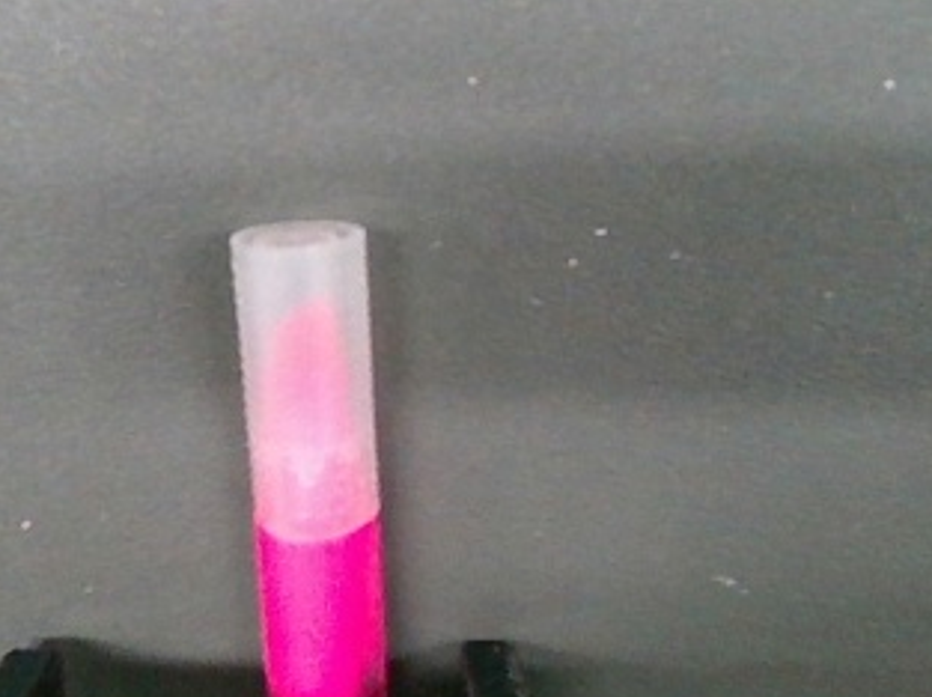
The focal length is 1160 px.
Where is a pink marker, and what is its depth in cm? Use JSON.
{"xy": [302, 290], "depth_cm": 13.5}
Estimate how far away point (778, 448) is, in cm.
14.2
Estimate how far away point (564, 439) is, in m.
0.144
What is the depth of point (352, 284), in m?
0.135
